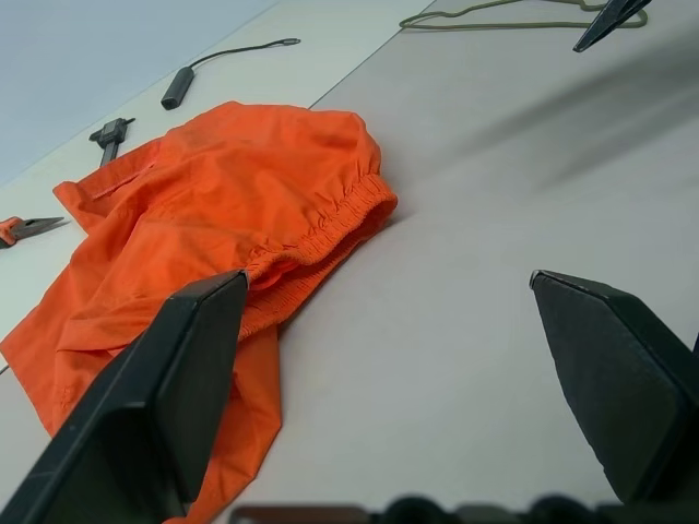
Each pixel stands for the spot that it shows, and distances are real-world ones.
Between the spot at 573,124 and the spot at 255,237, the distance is 23.9cm.
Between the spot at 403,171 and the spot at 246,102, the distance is 28.9cm.
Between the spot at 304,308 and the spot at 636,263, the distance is 18.3cm.
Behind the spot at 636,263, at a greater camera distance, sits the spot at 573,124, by 8.9cm.
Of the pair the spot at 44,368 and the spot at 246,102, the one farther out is the spot at 246,102.
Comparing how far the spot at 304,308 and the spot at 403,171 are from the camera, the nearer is the spot at 304,308.
